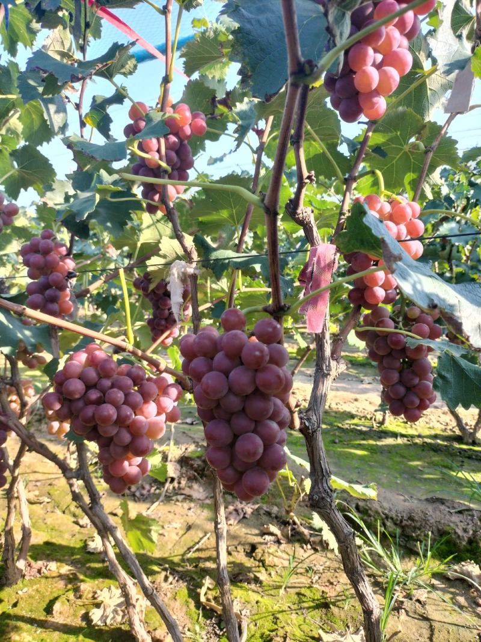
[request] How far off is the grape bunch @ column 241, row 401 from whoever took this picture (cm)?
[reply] I'd estimate 55.0 cm.
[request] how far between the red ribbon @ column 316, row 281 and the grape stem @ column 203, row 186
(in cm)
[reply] My estimate is 15.5 cm.
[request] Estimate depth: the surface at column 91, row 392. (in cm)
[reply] Somewhere near 76.6 cm.
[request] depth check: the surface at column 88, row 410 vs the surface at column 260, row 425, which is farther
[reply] The surface at column 88, row 410 is farther.
